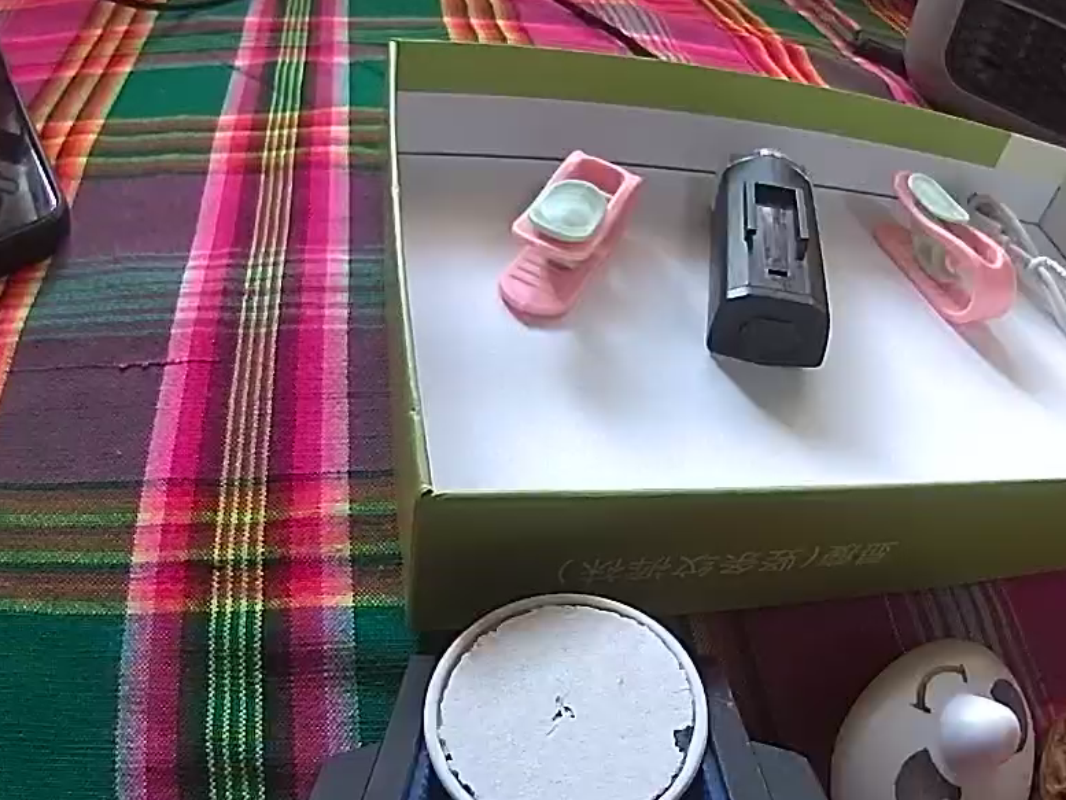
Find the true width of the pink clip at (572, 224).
Close to 2.0 cm.

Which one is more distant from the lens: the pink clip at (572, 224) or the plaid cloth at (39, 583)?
The farther one is the pink clip.

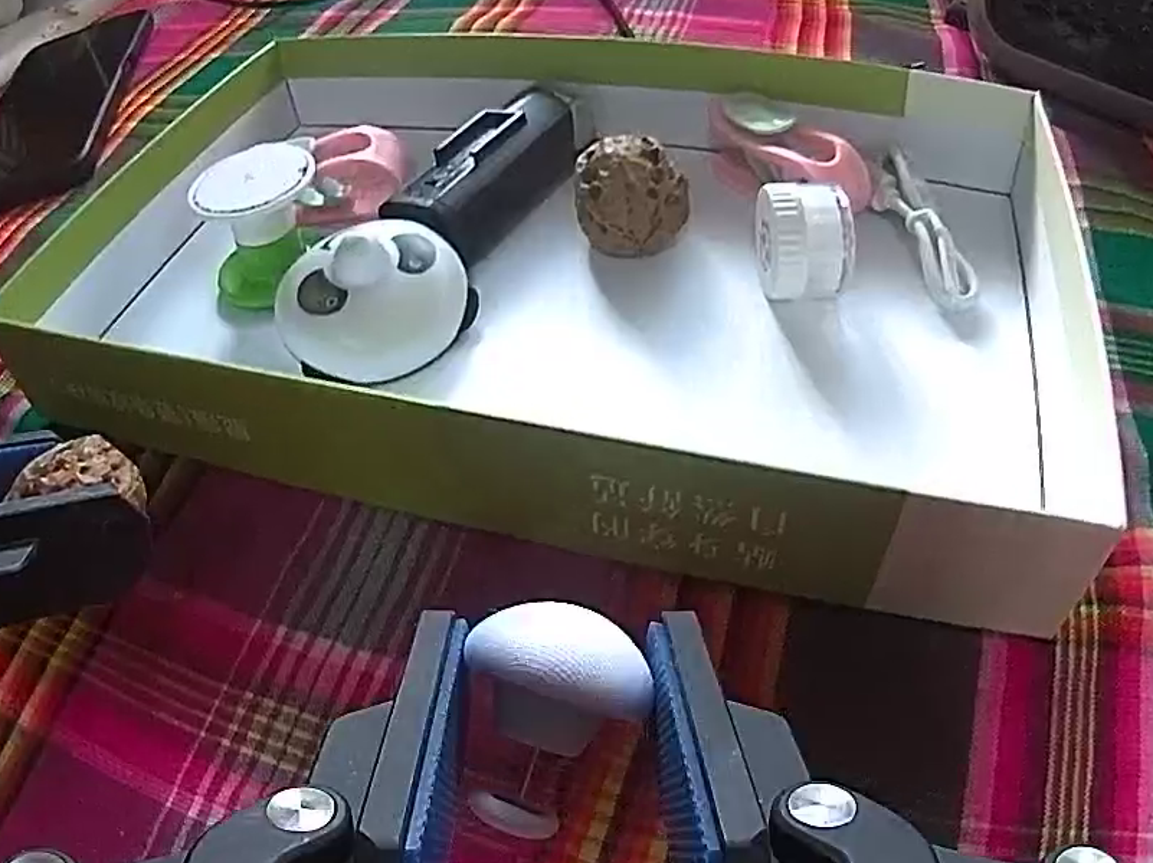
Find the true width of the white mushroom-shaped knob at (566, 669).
Close to 2.0 cm.

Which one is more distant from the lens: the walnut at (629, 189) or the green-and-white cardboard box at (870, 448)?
The farther one is the walnut.

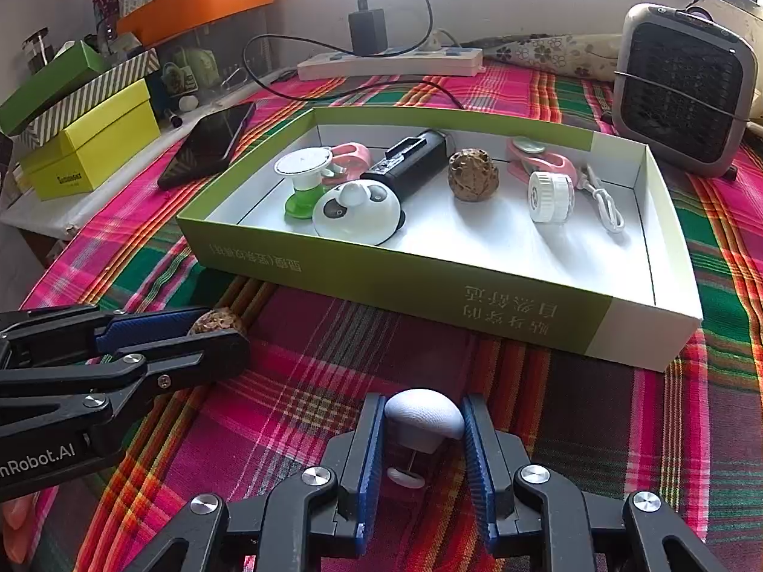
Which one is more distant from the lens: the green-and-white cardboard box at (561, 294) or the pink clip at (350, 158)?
The farther one is the pink clip.

